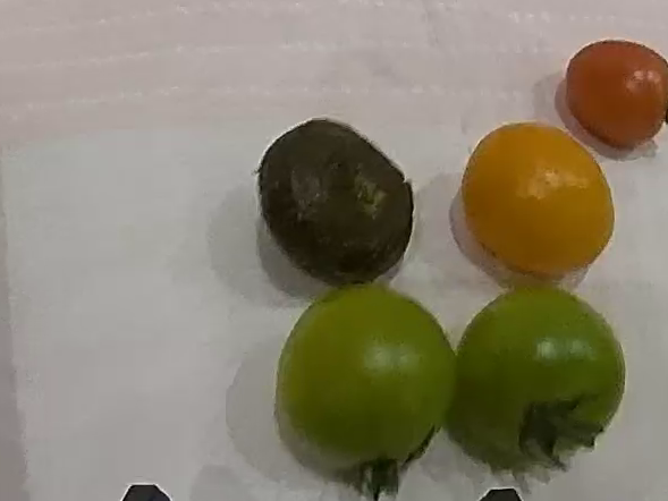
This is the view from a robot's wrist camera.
- Would the robot find the dark fruit at <337, 198> narrow enough for its fingers, which open to 9 cm? Return a boolean.
= True
- Going by the photo, to move the dark fruit at <337, 198> to where the red tomato at <620, 91> is, would you go right or left?
= right
- Which vertical direction in the frame gets the dark fruit at <337, 198> over to the red tomato at <620, 91>?
= up
